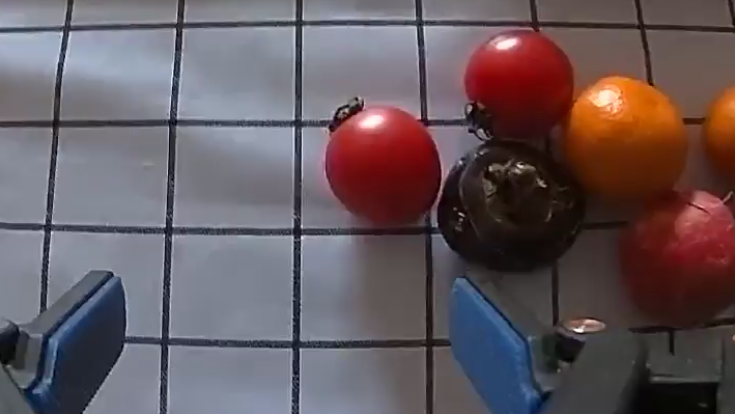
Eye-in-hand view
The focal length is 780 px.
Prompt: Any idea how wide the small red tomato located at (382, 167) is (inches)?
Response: 1.4

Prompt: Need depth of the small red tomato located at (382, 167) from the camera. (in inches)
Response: 8.7

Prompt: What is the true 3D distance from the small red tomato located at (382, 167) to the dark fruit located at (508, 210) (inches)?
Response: 1.6

